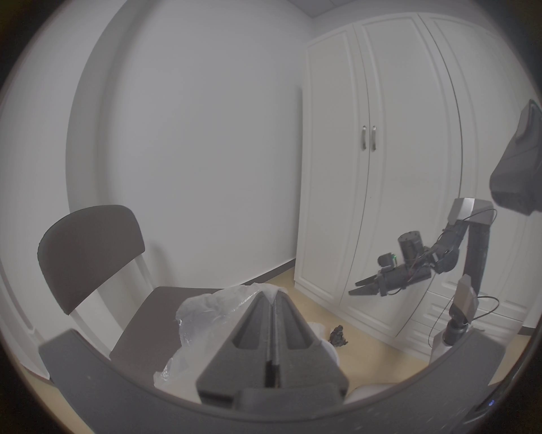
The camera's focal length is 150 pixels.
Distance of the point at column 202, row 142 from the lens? 66.0 centimetres
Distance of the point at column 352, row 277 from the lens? 70.5 centimetres
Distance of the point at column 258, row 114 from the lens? 80.8 centimetres
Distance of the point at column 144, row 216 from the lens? 55.8 centimetres
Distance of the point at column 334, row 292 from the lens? 80.7 centimetres
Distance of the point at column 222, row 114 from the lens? 67.9 centimetres
